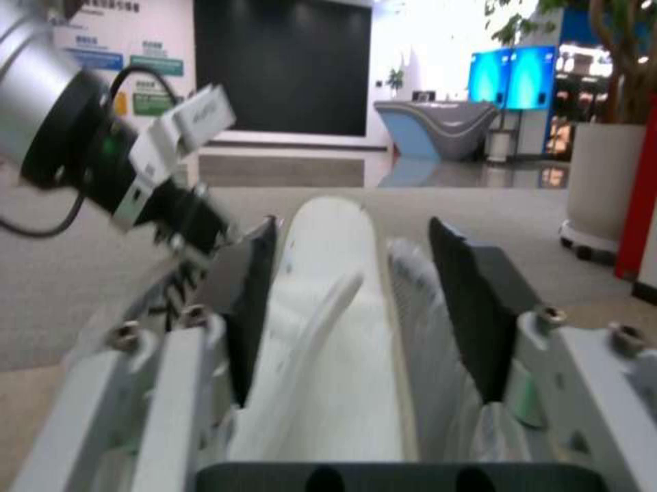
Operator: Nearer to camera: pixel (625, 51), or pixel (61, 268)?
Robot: pixel (61, 268)
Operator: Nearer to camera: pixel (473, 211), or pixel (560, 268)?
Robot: pixel (560, 268)
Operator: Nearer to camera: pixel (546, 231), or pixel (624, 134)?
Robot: pixel (624, 134)
